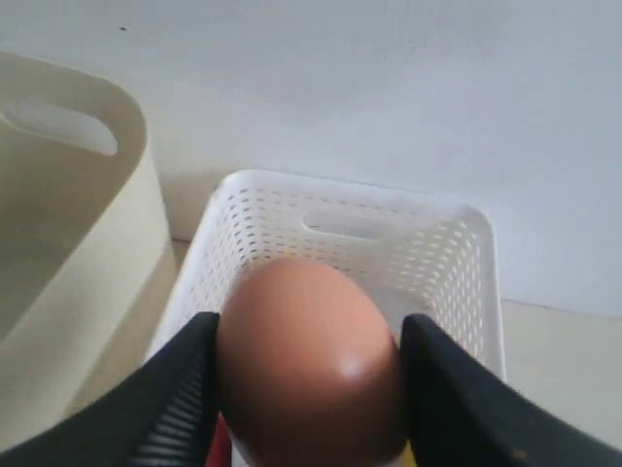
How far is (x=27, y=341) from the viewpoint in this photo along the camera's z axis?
153 millimetres

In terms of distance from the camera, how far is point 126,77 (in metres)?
0.231

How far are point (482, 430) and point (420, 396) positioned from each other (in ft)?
0.101

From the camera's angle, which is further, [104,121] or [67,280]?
[104,121]

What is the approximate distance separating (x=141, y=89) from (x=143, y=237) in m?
0.075

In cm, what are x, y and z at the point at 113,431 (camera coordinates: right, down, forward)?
(-2.8, 3.0, 6.8)

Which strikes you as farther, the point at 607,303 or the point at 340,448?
the point at 607,303

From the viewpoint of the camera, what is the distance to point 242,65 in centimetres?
21.0

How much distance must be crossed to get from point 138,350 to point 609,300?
272 mm

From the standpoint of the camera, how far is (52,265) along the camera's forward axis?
1.049ft

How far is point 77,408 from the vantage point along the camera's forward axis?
20.1 centimetres

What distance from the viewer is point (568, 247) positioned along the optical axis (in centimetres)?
26.0

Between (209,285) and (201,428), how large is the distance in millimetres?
155

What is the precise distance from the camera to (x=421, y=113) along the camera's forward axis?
0.682 ft

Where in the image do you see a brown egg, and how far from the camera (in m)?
(308,360), 0.094 m

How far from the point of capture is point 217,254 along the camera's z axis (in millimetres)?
258

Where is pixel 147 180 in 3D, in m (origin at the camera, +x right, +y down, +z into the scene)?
(-0.069, -0.015, 0.205)

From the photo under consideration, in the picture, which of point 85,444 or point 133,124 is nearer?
point 85,444
